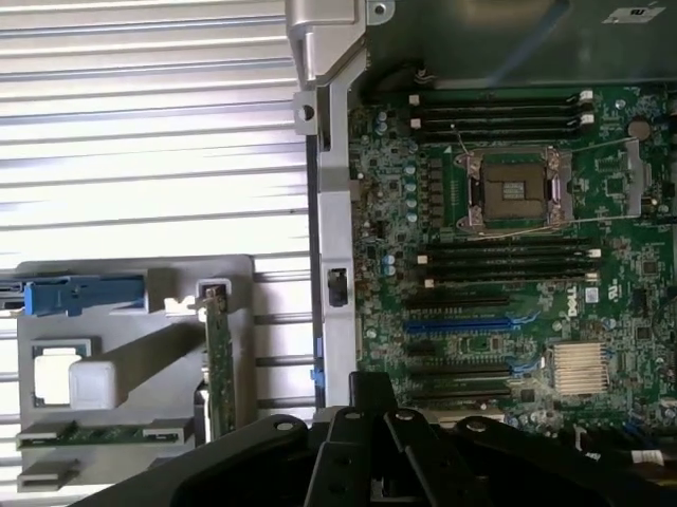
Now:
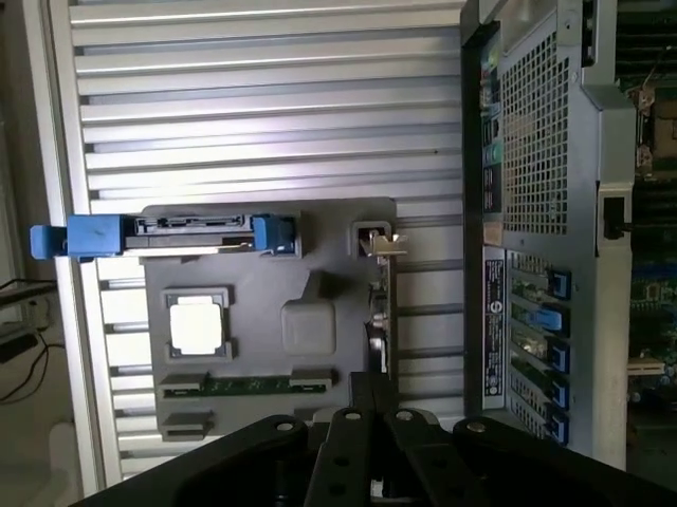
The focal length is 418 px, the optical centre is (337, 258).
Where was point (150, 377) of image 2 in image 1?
[18, 426]
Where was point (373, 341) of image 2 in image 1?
[201, 393]
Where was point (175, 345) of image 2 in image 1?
[38, 395]
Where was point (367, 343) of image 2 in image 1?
[195, 395]
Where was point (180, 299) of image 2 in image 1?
[45, 350]
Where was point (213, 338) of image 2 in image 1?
hidden
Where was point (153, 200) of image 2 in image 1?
[31, 256]
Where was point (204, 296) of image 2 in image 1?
[68, 347]
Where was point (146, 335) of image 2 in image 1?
[16, 385]
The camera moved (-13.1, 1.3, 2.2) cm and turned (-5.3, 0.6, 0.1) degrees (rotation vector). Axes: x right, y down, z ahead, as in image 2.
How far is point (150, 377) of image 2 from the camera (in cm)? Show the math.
Same point in image 1: (18, 426)
Lens distortion: small
Corrected for the turn = (18, 426) rotated by (5.3, -0.6, -0.1) degrees = (22, 384)
Disparity in x = 22 - 150 = -128 px
Pixels from centre = 22 - 337 = -315 px
Depth = (focal length * move right - pixels from centre * move ahead) / disparity = (418 * (-13.1) - (-315) * 2.2) / (-128) = (-5475.8 - (-693)) / (-128) = -4782.8 / (-128) = 37.4 cm
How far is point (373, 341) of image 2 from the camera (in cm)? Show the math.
Same point in image 1: (201, 393)
Lens distortion: small
Corrected for the turn = (201, 393) rotated by (5.3, -0.6, -0.1) degrees = (200, 352)
Disparity in x = 200 - 373 = -173 px
Pixels from centre = 200 - 337 = -137 px
Depth = (focal length * move right - pixels from centre * move ahead) / disparity = (418 * (-13.1) - (-137) * 2.2) / (-173) = (-5475.8 - (-301.4)) / (-173) = -5174.4 / (-173) = 29.9 cm
